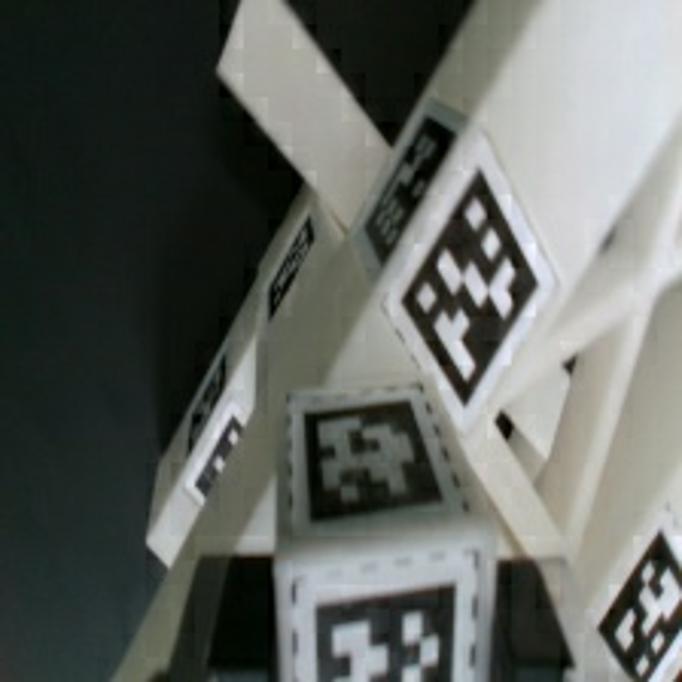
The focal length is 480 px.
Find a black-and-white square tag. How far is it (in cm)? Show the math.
Pixel: (476, 281)
Endpoints: (407, 250), (534, 316)
Size in the image = √((534 − 407)² + (316 − 250)²) = 143 px
Actual size ≈ 2.7 cm
Distance from the camera = focal length × actual size ÷ size in the image = 480 × 2.7 ÷ 143 = 9.1 cm
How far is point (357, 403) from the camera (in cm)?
7.9
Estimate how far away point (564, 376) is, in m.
0.183
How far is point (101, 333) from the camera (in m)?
0.185
